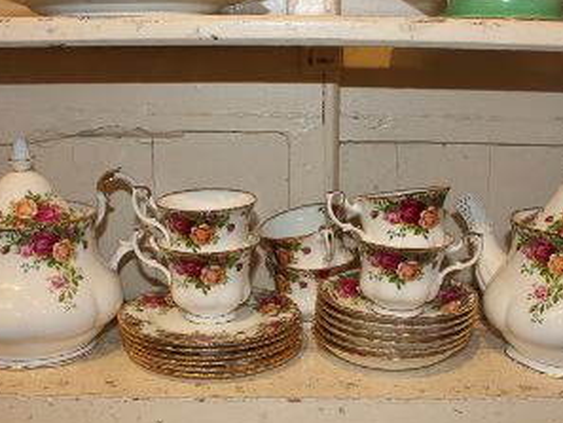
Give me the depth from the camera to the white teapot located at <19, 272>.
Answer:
Around 988 millimetres.
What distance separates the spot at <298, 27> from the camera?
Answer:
Around 887 millimetres.
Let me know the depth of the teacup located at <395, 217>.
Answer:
Around 1012 millimetres.
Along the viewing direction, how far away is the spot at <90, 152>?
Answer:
Around 1124 millimetres.
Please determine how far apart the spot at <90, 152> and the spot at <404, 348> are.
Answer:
Around 382 millimetres.
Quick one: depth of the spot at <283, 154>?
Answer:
Around 1121 millimetres.
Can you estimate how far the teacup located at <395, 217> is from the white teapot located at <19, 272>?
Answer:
Around 342 millimetres.
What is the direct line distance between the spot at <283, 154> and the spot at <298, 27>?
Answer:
Around 249 millimetres.
